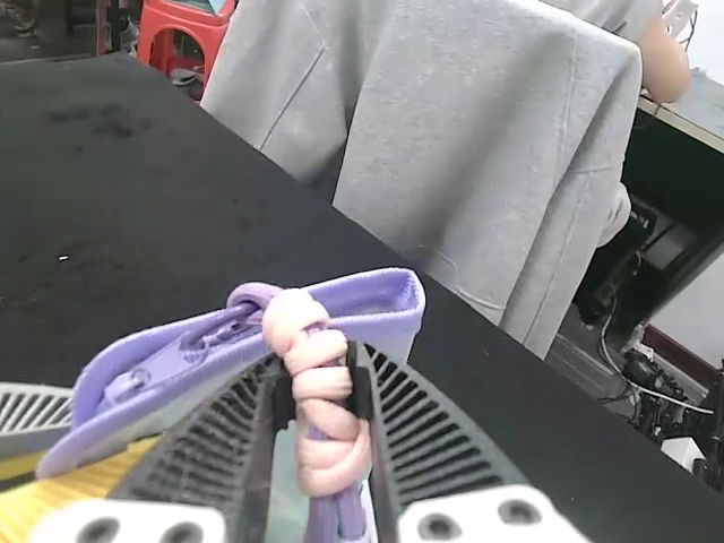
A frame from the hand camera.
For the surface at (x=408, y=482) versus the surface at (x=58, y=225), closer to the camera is the surface at (x=408, y=482).
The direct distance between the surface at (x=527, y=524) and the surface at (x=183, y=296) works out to 37.0 centimeters.
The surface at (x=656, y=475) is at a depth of 40.8 centimeters.
